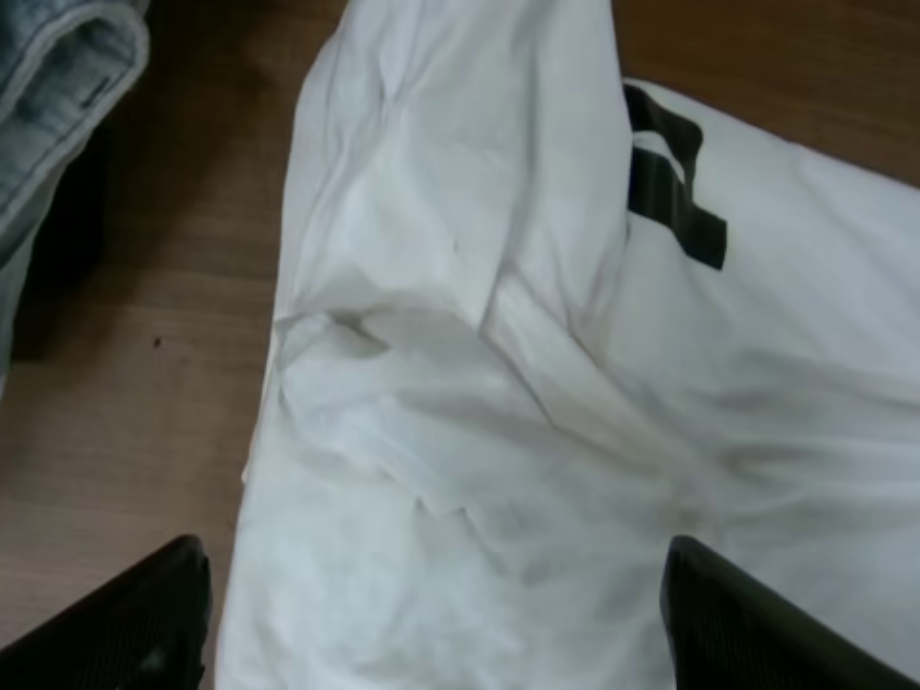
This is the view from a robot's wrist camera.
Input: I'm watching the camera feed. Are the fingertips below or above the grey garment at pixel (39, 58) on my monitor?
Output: below
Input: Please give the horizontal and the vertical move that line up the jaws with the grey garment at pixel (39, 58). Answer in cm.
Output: left: 9.4 centimetres; up: 6.9 centimetres
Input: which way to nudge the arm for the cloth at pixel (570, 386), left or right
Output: right
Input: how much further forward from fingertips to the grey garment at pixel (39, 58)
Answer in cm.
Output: around 8.9 centimetres
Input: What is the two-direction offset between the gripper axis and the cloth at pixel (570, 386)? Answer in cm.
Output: right: 5.0 centimetres; down: 4.8 centimetres
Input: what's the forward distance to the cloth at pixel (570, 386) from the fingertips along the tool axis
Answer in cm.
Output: around 13.9 centimetres
